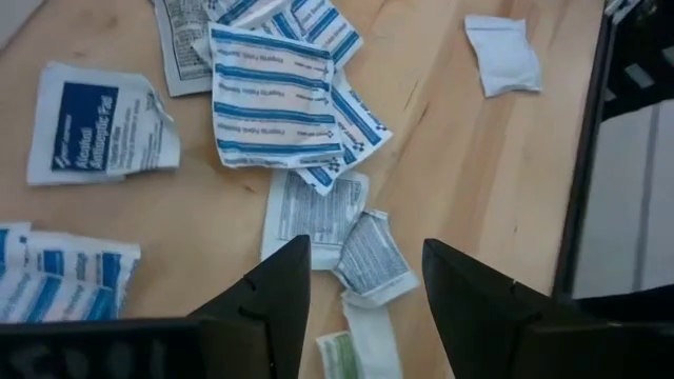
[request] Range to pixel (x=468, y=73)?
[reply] The camera is separated from pixel (x=468, y=73) by 22.7 centimeters.
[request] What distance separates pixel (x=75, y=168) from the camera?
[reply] In this image, the depth of pixel (x=75, y=168) is roughly 12.6 centimeters.
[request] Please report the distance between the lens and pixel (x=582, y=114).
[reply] The distance from the camera to pixel (x=582, y=114) is 27.5 centimeters.
